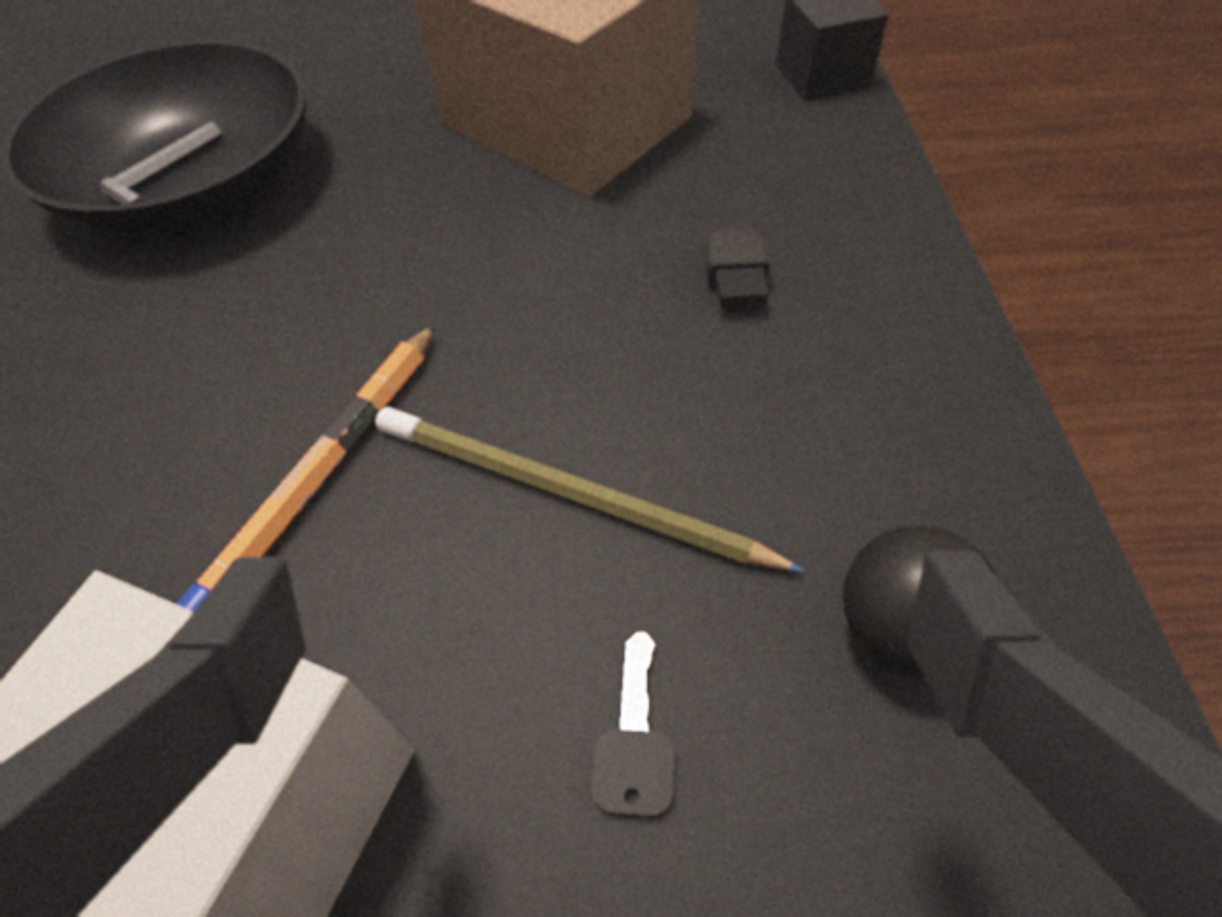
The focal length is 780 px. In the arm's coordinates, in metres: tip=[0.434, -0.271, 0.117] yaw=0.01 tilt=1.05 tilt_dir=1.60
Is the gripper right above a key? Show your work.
Key: at (634, 749)
Going straight down, the gripper lands at: (620, 742)
Gap right in the image ≈ 0.003 m
Gap up in the image ≈ -0.002 m
Image right, in the arm's axes = (cos(yaw), sin(yaw)) = (cos(0.01), sin(0.01)) = (1.000, 0.010)
Image up, in the arm's axes = (-sin(yaw), cos(yaw)) = (-0.010, 1.000)
Move = gap right × image right + gap up × image up = 0.003 × (1.000, 0.010) + (-0.002) × (-0.010, 1.000) = (0.003, -0.002) m
Target = tip + move = (0.434, -0.271) + (0.003, -0.002) = (0.437, -0.273) m
Distance to move = √(0.003² + (-0.002)²) = 0.004 m
Lined up (within 0.02 m)? 0.004 < 0.02, so yes
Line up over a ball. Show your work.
Ball: at (892, 591)
Going straight down, the gripper lands at: (620, 742)
Gap right in the image ≈ 0.068 m
Gap up in the image ≈ 0.027 m
Image right, in the arm's axes = (cos(yaw), sin(yaw)) = (cos(0.01), sin(0.01)) = (1.000, 0.010)
Image up, in the arm's axes = (-sin(yaw), cos(yaw)) = (-0.010, 1.000)
Move = gap right × image right + gap up × image up = 0.068 × (1.000, 0.010) + 0.027 × (-0.010, 1.000) = (0.068, 0.028) m
Target = tip + move = (0.434, -0.271) + (0.068, 0.028) = (0.502, -0.243) m
Distance to move = √(0.068² + 0.028²) = 0.074 m
Lined up before moving (within 0.02 m)? 0.074 ≥ 0.02, so no
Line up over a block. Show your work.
Block: at (829, 44)
Going straight down, the gripper lands at: (620, 742)
Gap right in the image ≈ 0.100 m
Gap up in the image ≈ 0.301 m
Image right, in the arm's axes = (cos(yaw), sin(yaw)) = (cos(0.01), sin(0.01)) = (1.000, 0.010)
Image up, in the arm's axes = (-sin(yaw), cos(yaw)) = (-0.010, 1.000)
Move = gap right × image right + gap up × image up = 0.100 × (1.000, 0.010) + 0.301 × (-0.010, 1.000) = (0.097, 0.302) m
Target = tip + move = (0.434, -0.271) + (0.097, 0.302) = (0.531, 0.031) m
Distance to move = √(0.097² + 0.302²) = 0.317 m
Lined up before moving (within 0.02 m)? 0.317 ≥ 0.02, so no
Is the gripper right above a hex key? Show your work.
Hex key: at (159, 165)
Going straight down, the gripper lands at: (620, 742)
Gap right in the image ≈ -0.203 m
Gap up in the image ≈ 0.253 m
Image right, in the arm's axes = (cos(yaw), sin(yaw)) = (cos(0.01), sin(0.01)) = (1.000, 0.010)
Image up, in the arm's axes = (-sin(yaw), cos(yaw)) = (-0.010, 1.000)
Move = gap right × image right + gap up × image up = -0.203 × (1.000, 0.010) + 0.253 × (-0.010, 1.000) = (-0.206, 0.251) m
Target = tip + move = (0.434, -0.271) + (-0.206, 0.251) = (0.228, -0.020) m
Distance to move = √((-0.206)² + 0.251²) = 0.325 m
Lined up (within 0.02 m)? 0.325 ≥ 0.02, so no
